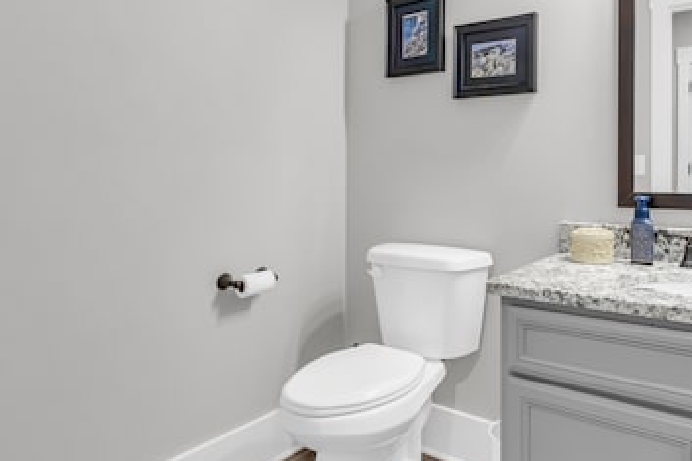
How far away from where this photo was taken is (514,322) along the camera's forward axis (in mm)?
1209

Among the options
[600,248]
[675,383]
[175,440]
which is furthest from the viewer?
[175,440]

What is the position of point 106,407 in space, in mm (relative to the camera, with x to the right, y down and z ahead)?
(-661, 492, 1670)

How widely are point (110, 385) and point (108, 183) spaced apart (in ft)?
1.91

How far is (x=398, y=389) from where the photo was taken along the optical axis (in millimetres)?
1527

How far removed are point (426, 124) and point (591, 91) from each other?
641 millimetres

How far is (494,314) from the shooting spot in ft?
6.14

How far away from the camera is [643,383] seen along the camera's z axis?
1023mm

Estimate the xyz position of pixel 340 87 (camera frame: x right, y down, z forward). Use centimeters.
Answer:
(-1, -63, 223)

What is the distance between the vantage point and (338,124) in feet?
7.36

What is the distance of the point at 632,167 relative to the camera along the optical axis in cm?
149

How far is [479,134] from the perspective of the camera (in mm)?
1843

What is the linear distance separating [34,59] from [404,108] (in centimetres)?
120

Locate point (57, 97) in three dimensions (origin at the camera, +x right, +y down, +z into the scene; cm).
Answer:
(-75, -36, 149)

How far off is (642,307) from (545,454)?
43 cm

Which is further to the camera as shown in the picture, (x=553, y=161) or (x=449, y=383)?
(x=449, y=383)

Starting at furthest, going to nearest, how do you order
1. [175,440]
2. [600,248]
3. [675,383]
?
1. [175,440]
2. [600,248]
3. [675,383]

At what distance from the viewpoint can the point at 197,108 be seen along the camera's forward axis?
5.82ft

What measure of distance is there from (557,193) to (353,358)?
0.87 meters

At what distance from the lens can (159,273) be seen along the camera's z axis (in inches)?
68.5

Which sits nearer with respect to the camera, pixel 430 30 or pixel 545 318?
pixel 545 318

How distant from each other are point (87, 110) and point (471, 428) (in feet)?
5.39
